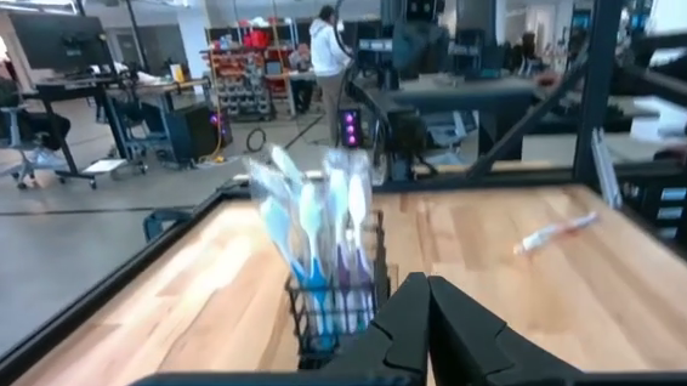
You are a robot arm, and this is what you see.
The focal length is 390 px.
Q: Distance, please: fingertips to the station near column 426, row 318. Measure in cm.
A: 3.1 centimeters.
